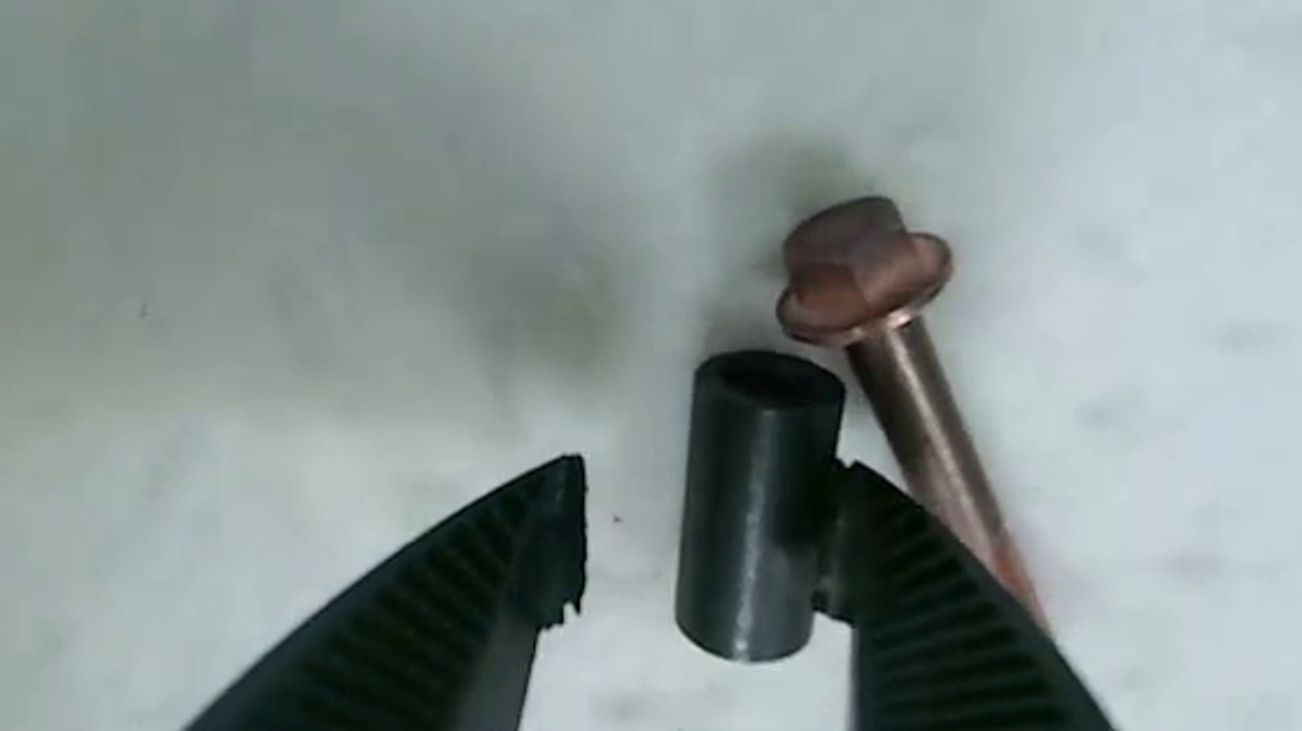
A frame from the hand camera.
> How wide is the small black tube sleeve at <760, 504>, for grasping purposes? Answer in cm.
2 centimetres
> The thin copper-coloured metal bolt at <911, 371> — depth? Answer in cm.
12 centimetres
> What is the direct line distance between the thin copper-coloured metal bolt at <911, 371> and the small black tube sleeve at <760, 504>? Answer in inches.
1 inch
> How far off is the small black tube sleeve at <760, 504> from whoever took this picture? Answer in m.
0.12 metres
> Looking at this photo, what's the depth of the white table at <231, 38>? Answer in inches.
5 inches
